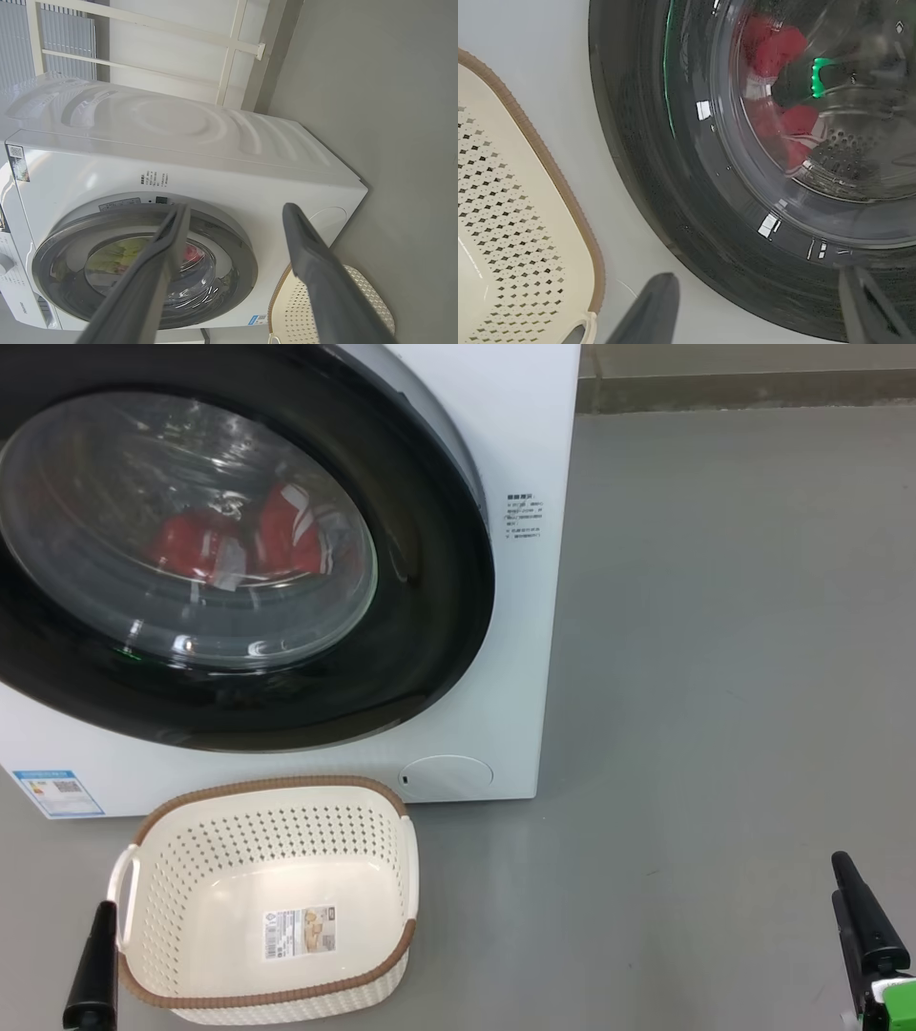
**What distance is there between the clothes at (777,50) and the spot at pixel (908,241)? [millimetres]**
approximately 236 millimetres

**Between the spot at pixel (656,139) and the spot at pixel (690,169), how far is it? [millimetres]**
approximately 40 millimetres

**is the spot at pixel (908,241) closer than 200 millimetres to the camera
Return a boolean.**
false

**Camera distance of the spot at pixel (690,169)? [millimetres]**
approximately 386 millimetres

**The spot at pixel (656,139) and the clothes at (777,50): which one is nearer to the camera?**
the spot at pixel (656,139)

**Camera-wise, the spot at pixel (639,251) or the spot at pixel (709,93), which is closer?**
the spot at pixel (709,93)

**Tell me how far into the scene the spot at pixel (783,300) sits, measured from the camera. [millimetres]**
approximately 388 millimetres

